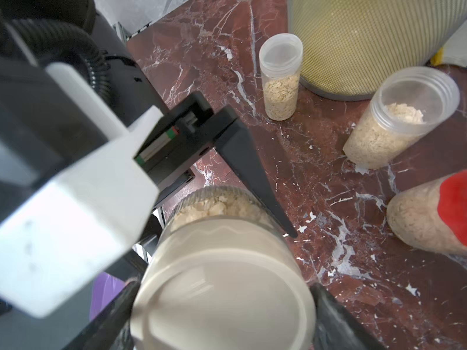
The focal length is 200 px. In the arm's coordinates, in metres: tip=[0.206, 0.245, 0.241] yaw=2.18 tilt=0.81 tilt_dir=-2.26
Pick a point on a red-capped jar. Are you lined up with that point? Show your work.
Red-capped jar: at (449, 215)
Spot straight below the gripper: (222, 289)
Offset right in the image: about 0.174 m
Offset up in the image: about 0.045 m
Image right, in the arm's axes = (cos(yaw), sin(yaw)) = (cos(2.18), sin(2.18)) = (-0.572, 0.820)
Image up, in the arm's axes = (-sin(yaw), cos(yaw)) = (-0.820, -0.572)
Move = offset right * image right + offset up * image up = 0.174 * (-0.572, 0.820) + 0.045 * (-0.820, -0.572) = (-0.136, 0.117) m
Goal = tip + move = (0.206, 0.245) + (-0.136, 0.117) = (0.070, 0.362) m
Length of the move = sqrt((-0.136)^2 + 0.117^2) = 0.179 m
Lined up (within 0.02 m)? 0.179 >= 0.02, so no
